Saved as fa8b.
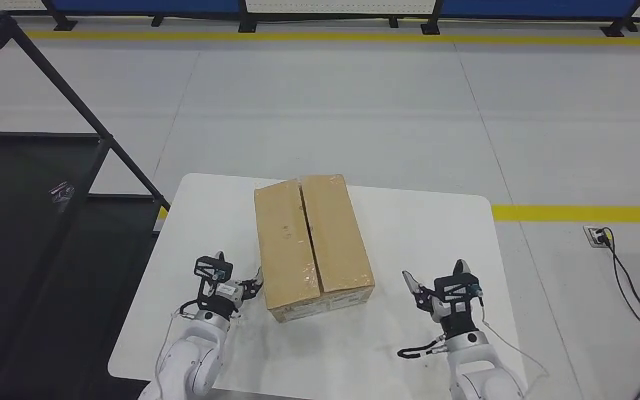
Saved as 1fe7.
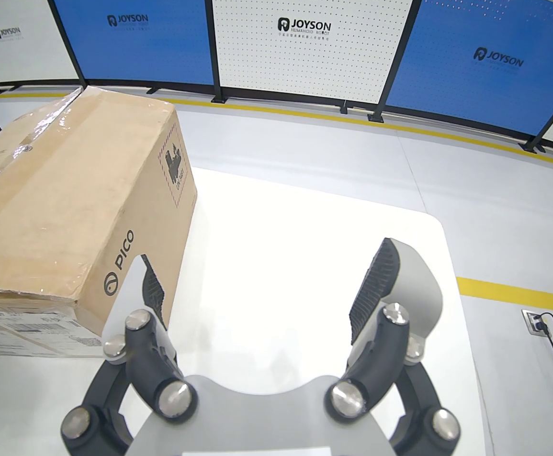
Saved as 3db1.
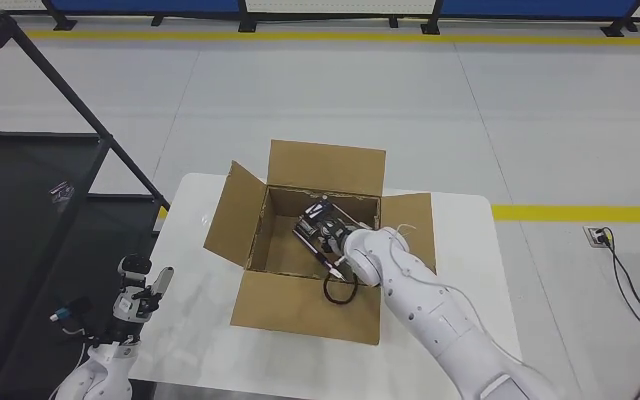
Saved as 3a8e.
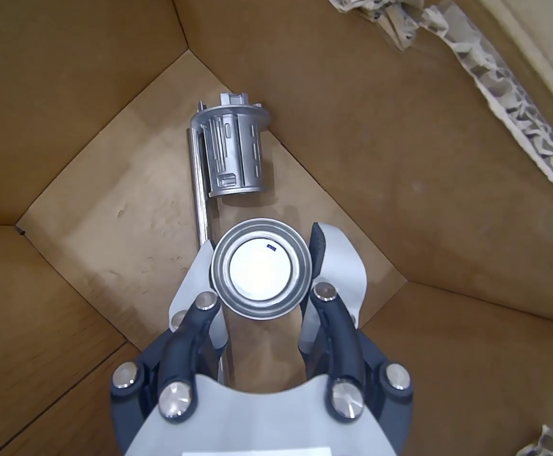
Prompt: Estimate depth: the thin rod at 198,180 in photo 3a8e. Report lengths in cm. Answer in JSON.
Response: {"value_cm": 17.5}

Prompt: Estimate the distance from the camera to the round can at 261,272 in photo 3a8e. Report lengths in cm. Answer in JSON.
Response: {"value_cm": 9.2}

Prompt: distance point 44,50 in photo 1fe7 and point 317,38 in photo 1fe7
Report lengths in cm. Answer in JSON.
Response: {"value_cm": 263.9}

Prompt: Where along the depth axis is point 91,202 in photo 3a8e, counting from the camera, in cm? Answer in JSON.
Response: {"value_cm": 19.3}

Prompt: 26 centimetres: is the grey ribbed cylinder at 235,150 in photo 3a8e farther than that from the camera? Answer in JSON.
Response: {"value": false}

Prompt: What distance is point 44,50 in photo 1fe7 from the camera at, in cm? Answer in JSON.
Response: {"value_cm": 204.7}

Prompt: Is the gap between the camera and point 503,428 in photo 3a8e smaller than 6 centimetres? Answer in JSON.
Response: {"value": false}

